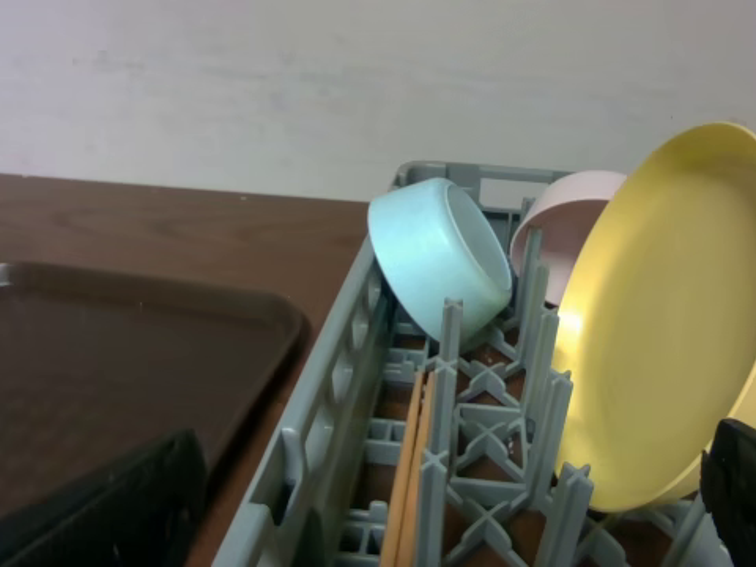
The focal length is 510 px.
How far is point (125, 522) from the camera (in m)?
0.072
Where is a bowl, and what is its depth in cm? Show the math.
Location: (438, 249)
Edge pixels: (400, 189), (483, 327)
Apparent size = sqrt((483 - 400)^2 + (327 - 189)^2) = 161 px
Actual size: about 10.3 cm
Depth = focal length * actual size / apparent size = 510 * 10.3 / 161 = 32.6 cm
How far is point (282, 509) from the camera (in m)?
0.184
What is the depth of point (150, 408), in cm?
31.5
